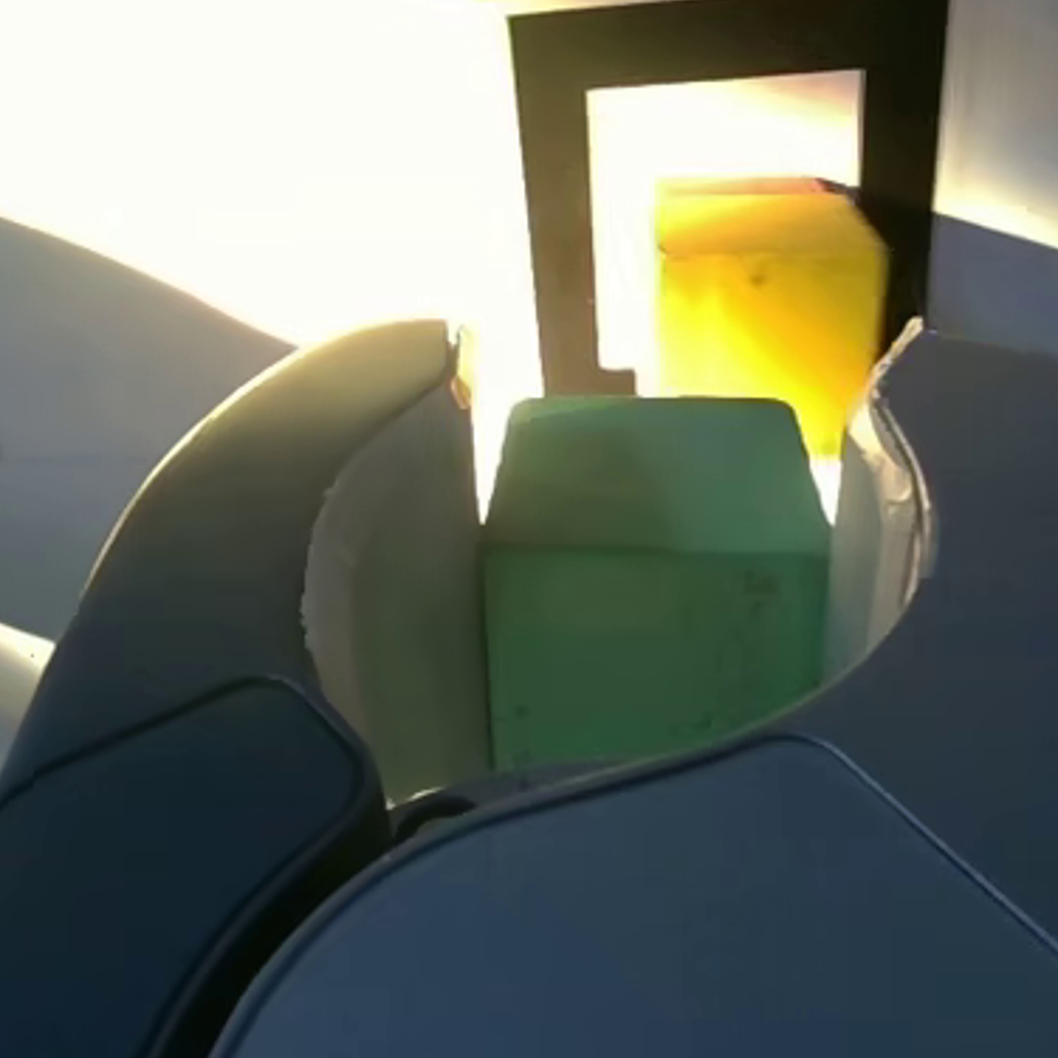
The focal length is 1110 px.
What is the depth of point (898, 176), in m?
0.256
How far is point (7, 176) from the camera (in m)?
0.283
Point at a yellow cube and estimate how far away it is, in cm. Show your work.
Location: (768, 292)
Opposite edges: (650, 317), (884, 317)
Span in the image = 884 − 650 = 234 px
Physical span ≈ 4.0 cm
Depth = focal length × physical span ÷ span in the image = 1110 × 4.0 ÷ 234 = 19.0 cm
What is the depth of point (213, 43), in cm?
26.2
